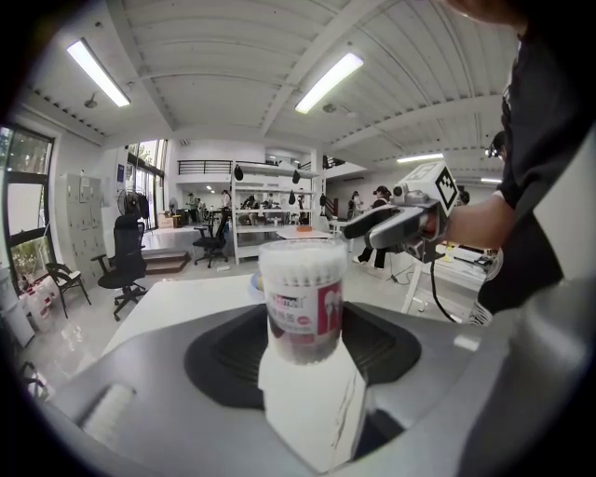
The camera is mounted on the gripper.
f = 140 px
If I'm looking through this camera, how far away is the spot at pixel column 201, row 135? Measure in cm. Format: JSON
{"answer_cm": 223}
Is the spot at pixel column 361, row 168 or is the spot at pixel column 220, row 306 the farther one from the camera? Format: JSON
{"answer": "spot at pixel column 361, row 168"}
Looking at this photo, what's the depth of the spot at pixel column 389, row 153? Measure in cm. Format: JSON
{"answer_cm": 346}
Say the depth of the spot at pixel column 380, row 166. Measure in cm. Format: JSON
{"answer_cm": 428}
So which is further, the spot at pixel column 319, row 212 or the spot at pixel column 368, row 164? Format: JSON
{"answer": "spot at pixel column 368, row 164"}
